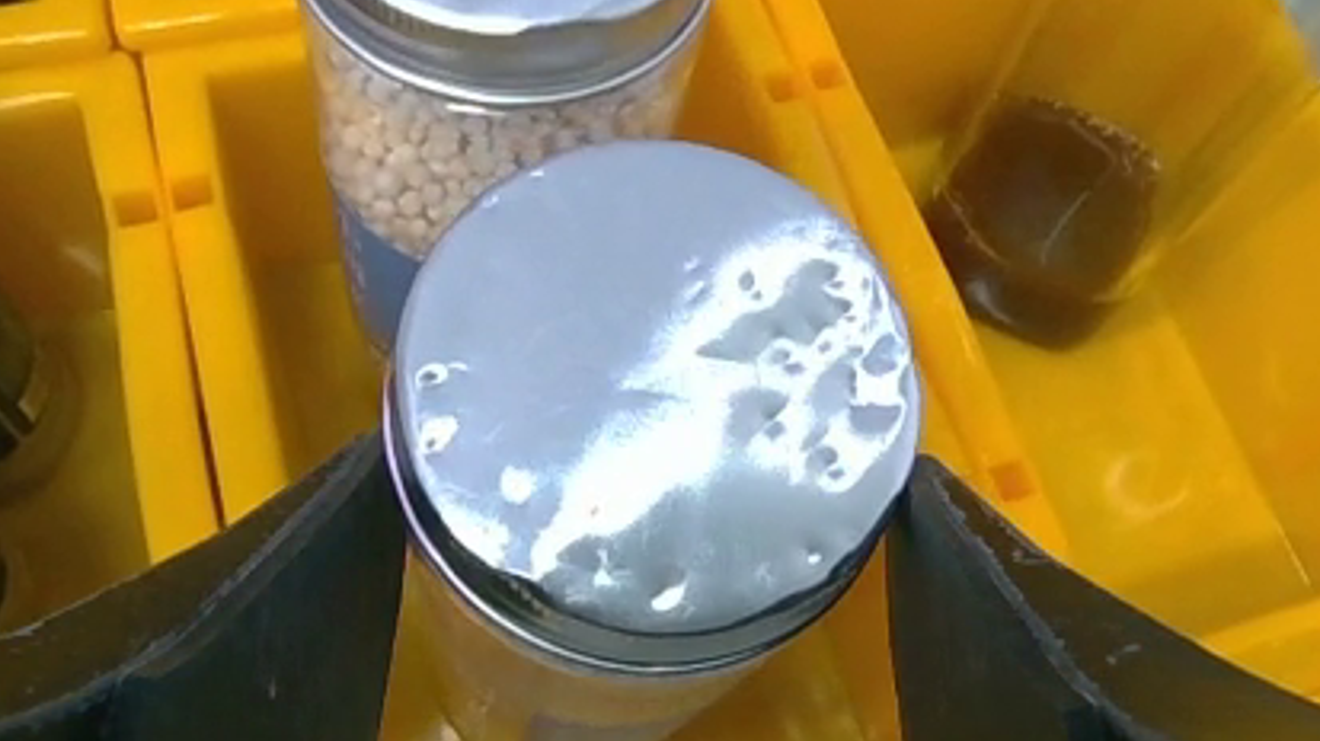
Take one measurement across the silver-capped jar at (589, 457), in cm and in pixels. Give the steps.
True size ~ 5.5 cm
Endpoints: (398, 492), (920, 397)
Size in the image = sqrt((920 - 398)**2 + (492 - 397)**2) = 531 px
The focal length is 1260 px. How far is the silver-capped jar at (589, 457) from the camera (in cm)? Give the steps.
Depth = focal length * true size / size in the image = 1260 * 5.5 / 531 = 13.1 cm
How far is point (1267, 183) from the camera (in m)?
0.284
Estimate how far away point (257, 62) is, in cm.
22.9
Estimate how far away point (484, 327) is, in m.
0.129
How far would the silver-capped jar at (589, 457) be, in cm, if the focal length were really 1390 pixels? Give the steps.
Depth = focal length * true size / size in the image = 1390 * 5.5 / 531 = 14.4 cm
